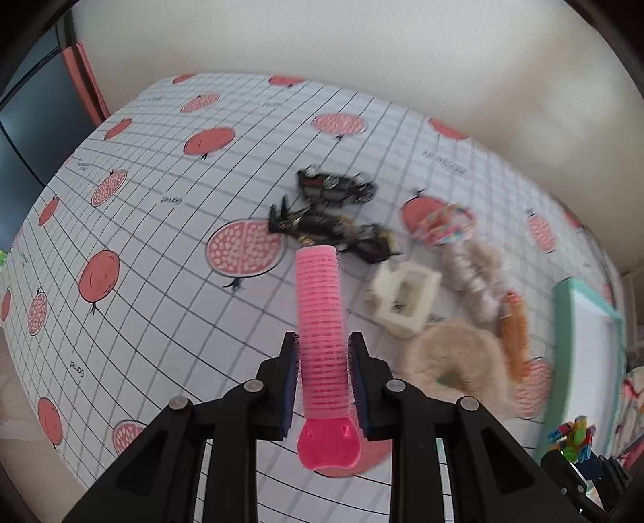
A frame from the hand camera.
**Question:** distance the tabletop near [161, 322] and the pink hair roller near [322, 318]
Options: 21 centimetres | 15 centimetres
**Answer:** 15 centimetres

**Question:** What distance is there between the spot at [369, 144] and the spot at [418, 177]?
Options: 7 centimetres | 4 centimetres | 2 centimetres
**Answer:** 7 centimetres

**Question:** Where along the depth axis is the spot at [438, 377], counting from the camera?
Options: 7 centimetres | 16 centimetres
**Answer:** 16 centimetres

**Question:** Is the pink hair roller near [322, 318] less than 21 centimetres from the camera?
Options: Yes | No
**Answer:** Yes

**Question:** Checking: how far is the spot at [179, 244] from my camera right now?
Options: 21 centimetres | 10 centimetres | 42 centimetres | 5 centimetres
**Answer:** 21 centimetres

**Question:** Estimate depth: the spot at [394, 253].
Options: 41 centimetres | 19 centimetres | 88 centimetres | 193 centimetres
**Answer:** 19 centimetres

